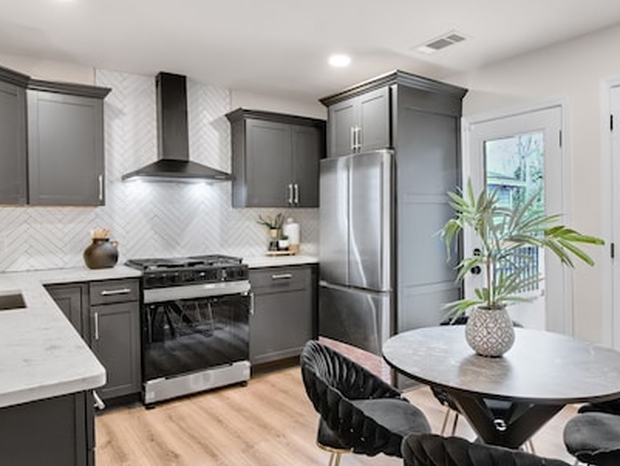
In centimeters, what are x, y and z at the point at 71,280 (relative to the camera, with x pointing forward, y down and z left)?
(332, 32, 156)

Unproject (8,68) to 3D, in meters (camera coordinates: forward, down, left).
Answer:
(3.45, -1.11, 2.02)

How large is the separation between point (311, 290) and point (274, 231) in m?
0.80

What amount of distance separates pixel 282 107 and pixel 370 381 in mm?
3486

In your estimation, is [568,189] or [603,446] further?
[568,189]

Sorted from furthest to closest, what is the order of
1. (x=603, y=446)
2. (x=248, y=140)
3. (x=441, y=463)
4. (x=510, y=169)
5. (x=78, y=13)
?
(x=248, y=140) → (x=510, y=169) → (x=78, y=13) → (x=603, y=446) → (x=441, y=463)

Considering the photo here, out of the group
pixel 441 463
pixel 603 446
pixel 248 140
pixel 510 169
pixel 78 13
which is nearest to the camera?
pixel 441 463

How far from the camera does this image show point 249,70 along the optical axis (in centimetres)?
406

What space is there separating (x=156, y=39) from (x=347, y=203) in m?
1.83

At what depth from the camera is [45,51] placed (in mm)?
3656

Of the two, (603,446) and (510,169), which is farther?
(510,169)

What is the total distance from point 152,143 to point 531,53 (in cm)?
315

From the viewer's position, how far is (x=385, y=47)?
11.3ft

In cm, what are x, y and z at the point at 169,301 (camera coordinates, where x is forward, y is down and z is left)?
(358, 50, 101)

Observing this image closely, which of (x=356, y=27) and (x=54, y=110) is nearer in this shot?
(x=356, y=27)

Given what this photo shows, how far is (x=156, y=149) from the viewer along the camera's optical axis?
4306 millimetres

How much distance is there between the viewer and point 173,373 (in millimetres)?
3627

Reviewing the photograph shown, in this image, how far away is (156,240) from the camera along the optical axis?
4.32 meters

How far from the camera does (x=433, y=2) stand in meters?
2.71

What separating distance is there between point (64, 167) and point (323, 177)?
80.0 inches

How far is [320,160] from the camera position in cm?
465

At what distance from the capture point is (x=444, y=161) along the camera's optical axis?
12.7 feet

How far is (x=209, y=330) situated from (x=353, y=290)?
46.2 inches
